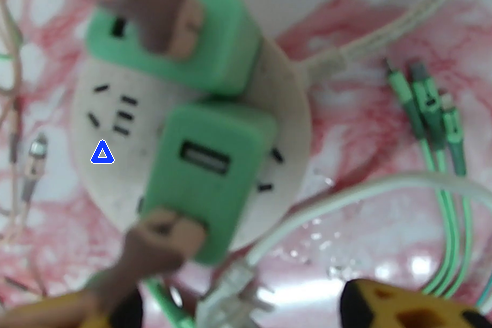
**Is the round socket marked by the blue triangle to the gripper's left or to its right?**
Should be left.

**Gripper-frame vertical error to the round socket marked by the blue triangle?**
I'd say 0.4 in up.

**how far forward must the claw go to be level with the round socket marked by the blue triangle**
Looks like 2.5 in.

